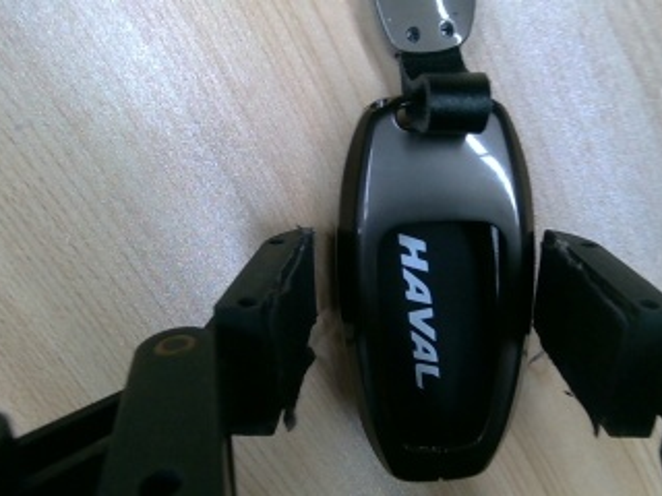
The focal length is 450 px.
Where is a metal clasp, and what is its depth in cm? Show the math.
Location: (423, 21)
Endpoints: (383, 26), (470, 26)
Apparent size = 470 - 383 = 87 px
Real size ≈ 2.0 cm
Distance = focal length · real size / apparent size = 450 · 2.0 / 87 = 10.3 cm
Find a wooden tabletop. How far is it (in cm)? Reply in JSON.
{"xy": [108, 133], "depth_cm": 10.6}
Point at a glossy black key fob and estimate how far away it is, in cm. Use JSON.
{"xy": [429, 300], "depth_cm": 10.0}
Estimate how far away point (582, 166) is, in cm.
11.5
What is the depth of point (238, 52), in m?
0.104
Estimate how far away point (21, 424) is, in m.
0.123
